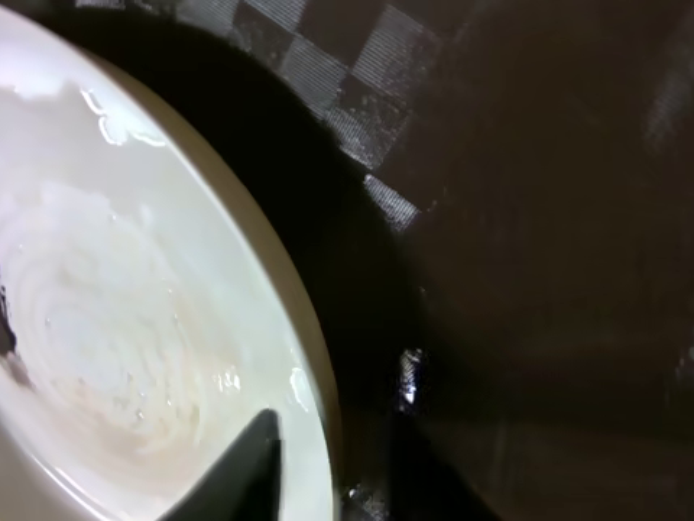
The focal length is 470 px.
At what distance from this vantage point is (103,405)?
13.3 cm

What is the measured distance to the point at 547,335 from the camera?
0.086 meters

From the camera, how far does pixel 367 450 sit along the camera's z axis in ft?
0.369

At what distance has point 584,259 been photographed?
0.259 feet

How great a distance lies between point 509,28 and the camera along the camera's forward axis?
0.235ft

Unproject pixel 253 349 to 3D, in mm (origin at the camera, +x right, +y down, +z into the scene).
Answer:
(-20, 19, 99)

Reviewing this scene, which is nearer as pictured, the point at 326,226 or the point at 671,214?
the point at 671,214

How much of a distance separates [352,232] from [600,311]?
0.153 feet

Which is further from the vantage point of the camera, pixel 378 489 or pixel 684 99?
pixel 378 489

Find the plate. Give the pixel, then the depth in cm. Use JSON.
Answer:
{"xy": [123, 306], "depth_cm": 11.2}

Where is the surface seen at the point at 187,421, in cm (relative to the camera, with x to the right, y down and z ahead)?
(-4.1, 4.2, 12.0)

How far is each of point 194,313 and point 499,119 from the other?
73 mm

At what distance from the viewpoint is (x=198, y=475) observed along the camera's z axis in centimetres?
12.6

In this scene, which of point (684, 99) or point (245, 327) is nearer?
point (684, 99)

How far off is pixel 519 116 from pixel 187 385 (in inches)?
3.70

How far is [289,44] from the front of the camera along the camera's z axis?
86 mm

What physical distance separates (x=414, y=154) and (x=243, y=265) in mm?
39

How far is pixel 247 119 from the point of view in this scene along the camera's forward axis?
0.309ft
